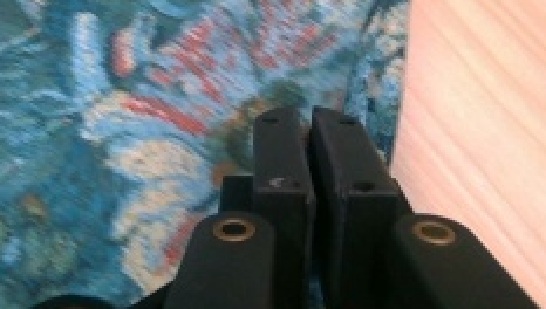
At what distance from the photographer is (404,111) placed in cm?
15.2

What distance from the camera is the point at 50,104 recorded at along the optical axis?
13.4cm

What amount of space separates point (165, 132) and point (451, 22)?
95 millimetres

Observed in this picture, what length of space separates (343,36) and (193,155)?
57mm

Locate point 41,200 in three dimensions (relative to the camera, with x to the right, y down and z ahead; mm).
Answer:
(-60, 12, 130)

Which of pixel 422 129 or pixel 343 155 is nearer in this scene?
pixel 343 155

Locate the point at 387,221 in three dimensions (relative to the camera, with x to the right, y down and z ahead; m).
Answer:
(0.017, 0.010, 0.076)

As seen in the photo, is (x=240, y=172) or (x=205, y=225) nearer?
(x=205, y=225)

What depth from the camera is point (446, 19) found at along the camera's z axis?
0.16m

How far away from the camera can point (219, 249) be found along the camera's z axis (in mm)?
67

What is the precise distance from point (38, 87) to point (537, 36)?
5.98 inches

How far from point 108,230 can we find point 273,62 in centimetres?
6.4

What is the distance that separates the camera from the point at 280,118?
0.340ft

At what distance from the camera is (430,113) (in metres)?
0.15

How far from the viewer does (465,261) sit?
0.07 m

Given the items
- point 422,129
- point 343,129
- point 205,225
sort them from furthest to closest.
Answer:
point 422,129, point 343,129, point 205,225

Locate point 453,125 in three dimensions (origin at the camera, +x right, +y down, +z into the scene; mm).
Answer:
(54, -9, 153)

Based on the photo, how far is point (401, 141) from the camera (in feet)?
0.49

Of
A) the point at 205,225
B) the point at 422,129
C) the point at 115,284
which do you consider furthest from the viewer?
the point at 422,129

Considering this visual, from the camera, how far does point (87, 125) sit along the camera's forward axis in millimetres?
135

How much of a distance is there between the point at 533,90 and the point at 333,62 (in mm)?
64

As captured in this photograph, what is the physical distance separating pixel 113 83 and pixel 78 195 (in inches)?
1.24

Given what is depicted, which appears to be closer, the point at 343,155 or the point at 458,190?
the point at 343,155
